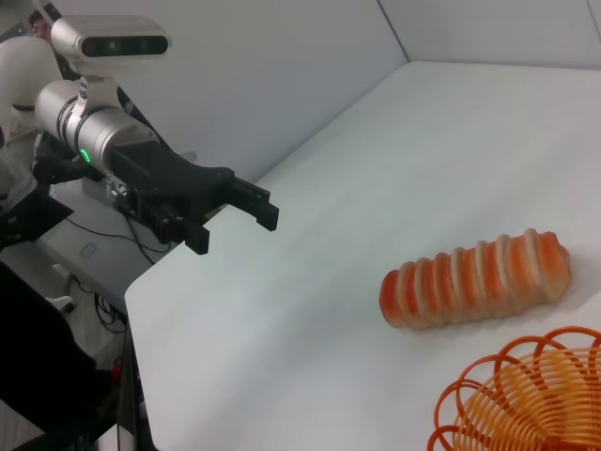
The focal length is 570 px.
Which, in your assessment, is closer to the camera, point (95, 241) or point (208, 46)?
point (208, 46)

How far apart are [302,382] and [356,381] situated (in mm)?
58

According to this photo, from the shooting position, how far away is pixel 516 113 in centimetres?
62.4

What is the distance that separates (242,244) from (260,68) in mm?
275

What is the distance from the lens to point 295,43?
2.838ft

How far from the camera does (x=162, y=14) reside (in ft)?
2.572

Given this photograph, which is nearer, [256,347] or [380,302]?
[380,302]

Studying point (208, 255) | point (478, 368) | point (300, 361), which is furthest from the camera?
point (208, 255)

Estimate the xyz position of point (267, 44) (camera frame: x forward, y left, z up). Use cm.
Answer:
(85.0, 5.9, 27.1)

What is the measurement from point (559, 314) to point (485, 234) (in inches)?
4.79

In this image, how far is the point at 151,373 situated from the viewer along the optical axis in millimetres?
660

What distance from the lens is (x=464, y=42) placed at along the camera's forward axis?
2.501 ft

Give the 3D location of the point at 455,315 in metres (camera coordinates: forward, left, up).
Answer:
(0.417, -0.109, -0.065)

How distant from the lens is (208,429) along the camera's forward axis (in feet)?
1.706

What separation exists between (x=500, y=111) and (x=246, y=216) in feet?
1.269

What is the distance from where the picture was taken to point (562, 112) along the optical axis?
57.3cm

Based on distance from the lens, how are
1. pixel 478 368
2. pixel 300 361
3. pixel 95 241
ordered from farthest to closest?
pixel 95 241 > pixel 300 361 > pixel 478 368

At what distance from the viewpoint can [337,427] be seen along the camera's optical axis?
43.2 cm

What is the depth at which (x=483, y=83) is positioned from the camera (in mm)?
725

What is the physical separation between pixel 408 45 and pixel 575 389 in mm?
680

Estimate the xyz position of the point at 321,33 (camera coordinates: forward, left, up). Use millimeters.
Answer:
(875, -23, 296)

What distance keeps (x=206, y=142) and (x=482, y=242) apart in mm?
545
